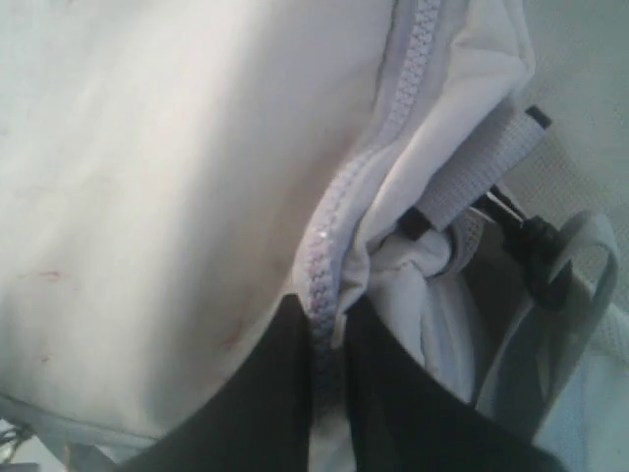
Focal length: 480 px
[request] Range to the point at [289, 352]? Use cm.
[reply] 8.9 centimeters
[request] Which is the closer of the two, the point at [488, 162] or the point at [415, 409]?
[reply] The point at [415, 409]
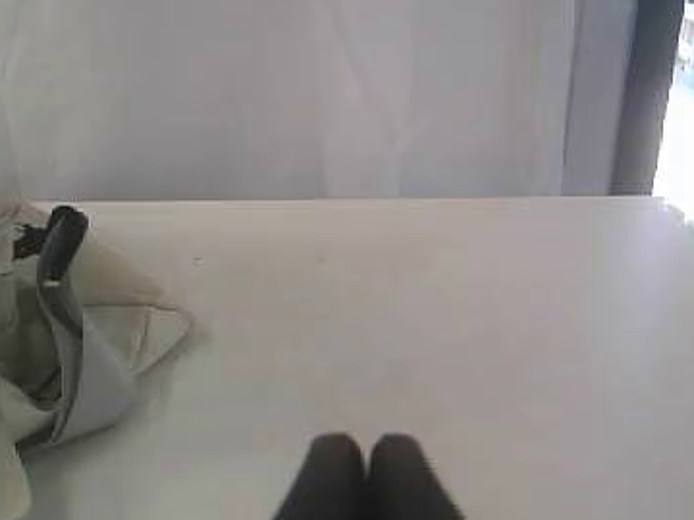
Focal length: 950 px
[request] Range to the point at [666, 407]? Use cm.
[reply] 50.1 centimeters
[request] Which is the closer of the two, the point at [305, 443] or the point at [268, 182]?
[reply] The point at [305, 443]
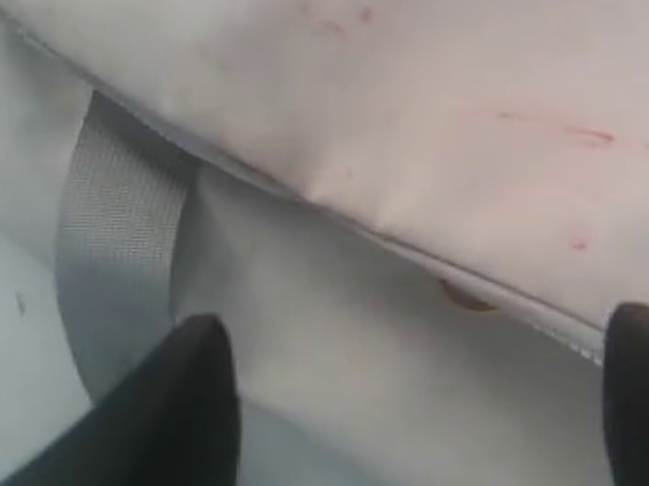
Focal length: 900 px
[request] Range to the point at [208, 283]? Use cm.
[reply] 28.2 centimeters
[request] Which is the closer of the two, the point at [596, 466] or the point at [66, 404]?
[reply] The point at [596, 466]
